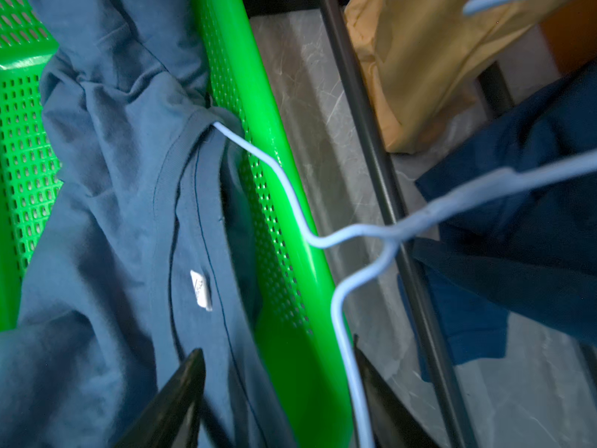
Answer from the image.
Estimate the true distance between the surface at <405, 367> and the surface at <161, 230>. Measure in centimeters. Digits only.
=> 24.0
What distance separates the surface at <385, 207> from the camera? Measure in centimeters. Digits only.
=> 23.4
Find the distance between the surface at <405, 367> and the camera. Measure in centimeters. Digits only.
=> 24.5
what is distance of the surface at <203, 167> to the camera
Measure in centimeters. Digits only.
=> 15.0
